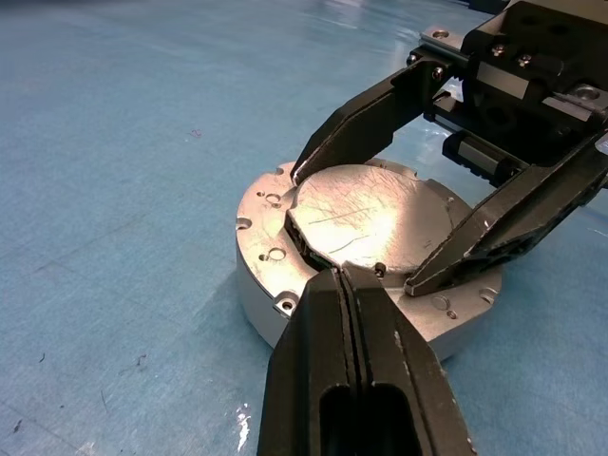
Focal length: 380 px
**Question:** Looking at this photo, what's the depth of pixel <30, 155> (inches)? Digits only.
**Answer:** 7.8

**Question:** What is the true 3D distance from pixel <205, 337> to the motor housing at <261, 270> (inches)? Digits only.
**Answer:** 1.7

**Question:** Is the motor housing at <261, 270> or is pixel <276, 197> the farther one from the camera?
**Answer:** pixel <276, 197>

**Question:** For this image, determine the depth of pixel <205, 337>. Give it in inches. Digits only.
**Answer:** 5.2

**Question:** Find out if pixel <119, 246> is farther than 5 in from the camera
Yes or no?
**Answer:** Yes

